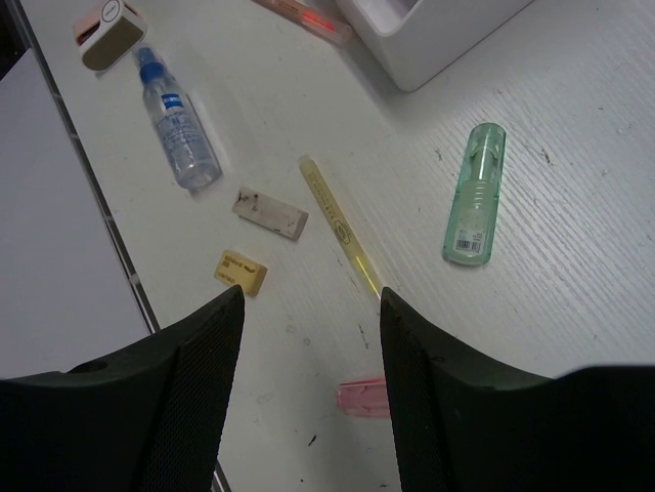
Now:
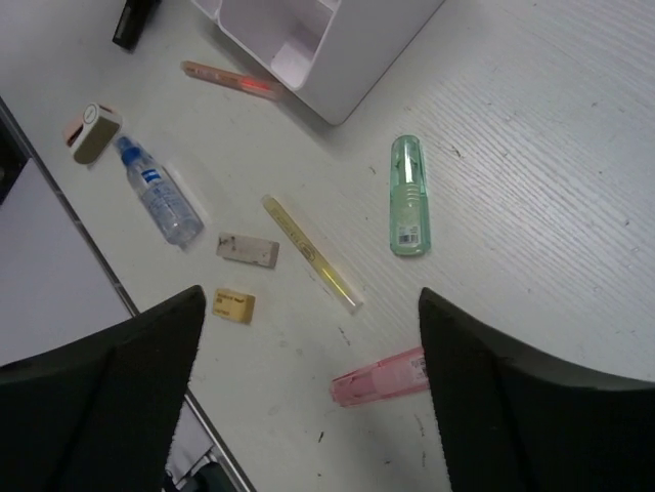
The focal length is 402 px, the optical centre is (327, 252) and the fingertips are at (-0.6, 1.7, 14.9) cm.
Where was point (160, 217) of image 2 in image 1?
[174, 153]
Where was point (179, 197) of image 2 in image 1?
[200, 134]
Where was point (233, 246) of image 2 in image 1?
[255, 206]
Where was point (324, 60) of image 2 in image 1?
[429, 8]
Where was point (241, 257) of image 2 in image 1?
[260, 221]
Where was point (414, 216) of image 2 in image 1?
[481, 221]
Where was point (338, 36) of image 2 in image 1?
out of view
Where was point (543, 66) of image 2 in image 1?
out of view
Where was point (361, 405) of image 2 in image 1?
[368, 418]
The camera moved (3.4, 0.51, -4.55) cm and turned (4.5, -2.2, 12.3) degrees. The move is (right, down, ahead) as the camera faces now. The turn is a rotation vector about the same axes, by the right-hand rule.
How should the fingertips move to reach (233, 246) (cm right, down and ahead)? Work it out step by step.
In image 1: (255, 206)
Lens distortion: small
Corrected for the turn = (255, 206) rotated by (-4.5, 2.2, -12.3) degrees = (266, 252)
Shift in x = 266 − 233 = 33 px
Pixels from centre = 266 − 327 = -61 px
Depth = (focal length × move right − pixels from centre × move ahead) ÷ shift = (402 × 3.4 − (-61) × (-4.55)) ÷ 33 = (1366.8 − 277.55) ÷ 33 = 1089.25 ÷ 33 = 33.0 cm
Right of the camera = (x − centre x) × depth ÷ focal length = (233 − 327) × 33.0 ÷ 402 = -7.7 cm
Down from the camera = (y − centre y) × depth ÷ focal length = (246 − 252) × 33.0 ÷ 402 = -0.5 cm
From the fingertips = (right, down, depth) − fingertips = (-7.7, -0.5, 33.0) − (-0.6, 1.7, 14.9) = (-7.1, -2.2, 18.1) cm
Between the fingers? no
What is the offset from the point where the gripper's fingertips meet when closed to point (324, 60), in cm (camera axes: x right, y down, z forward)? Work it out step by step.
In image 1: (429, 8)
Lens distortion: small
Corrected for the turn = (429, 8) rotated by (-4.5, 2.2, -12.3) degrees = (391, 31)
Shift in x = 391 − 324 = 67 px
Pixels from centre = 391 − 327 = 64 px
Depth = (focal length × move right − pixels from centre × move ahead) ÷ shift = (402 × 3.4 − 64 × (-4.55)) ÷ 67 = (1366.8 − (-291.2)) ÷ 67 = 1658 ÷ 67 = 24.7 cm
Right of the camera = (x − centre x) × depth ÷ focal length = (324 − 327) × 24.7 ÷ 402 = -0.2 cm
Down from the camera = (y − centre y) × depth ÷ focal length = (60 − 252) × 24.7 ÷ 402 = -11.8 cm
From the fingertips = (right, down, depth) − fingertips = (-0.2, -11.8, 24.7) − (-0.6, 1.7, 14.9) = (0.4, -13.5, 9.8) cm
Between the fingers? no
